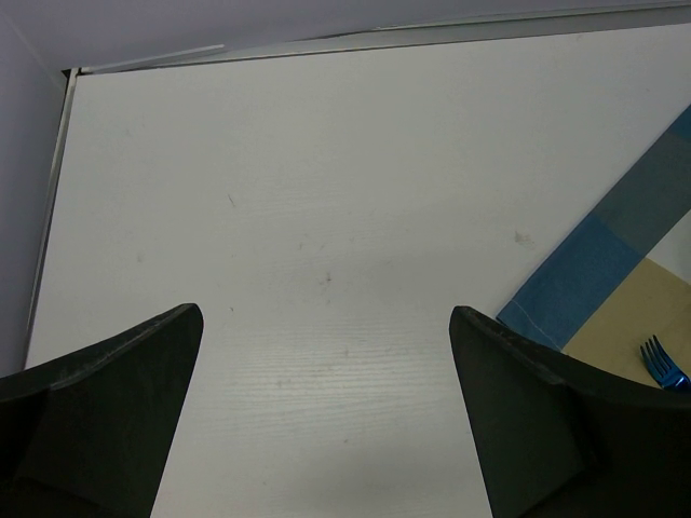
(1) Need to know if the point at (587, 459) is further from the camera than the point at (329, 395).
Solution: no
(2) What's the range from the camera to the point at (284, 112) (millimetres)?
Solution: 476 mm
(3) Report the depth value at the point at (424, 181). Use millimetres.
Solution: 436 mm
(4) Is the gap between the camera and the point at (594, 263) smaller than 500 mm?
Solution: yes
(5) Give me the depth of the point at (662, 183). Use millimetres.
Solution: 417 mm
